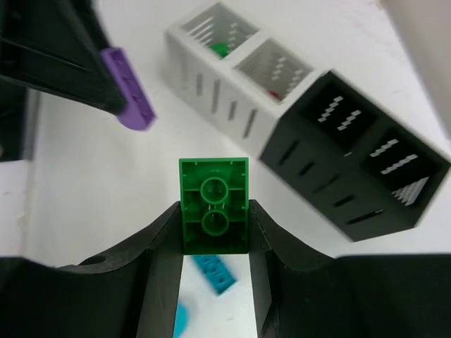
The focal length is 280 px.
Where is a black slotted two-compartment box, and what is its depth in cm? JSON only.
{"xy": [361, 168], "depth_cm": 31.3}
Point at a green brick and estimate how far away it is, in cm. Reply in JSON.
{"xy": [213, 183], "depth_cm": 13.6}
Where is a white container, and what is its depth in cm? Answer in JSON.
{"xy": [227, 89], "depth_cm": 34.4}
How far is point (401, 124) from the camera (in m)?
0.340
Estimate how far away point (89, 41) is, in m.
0.185
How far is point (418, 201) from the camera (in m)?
0.311
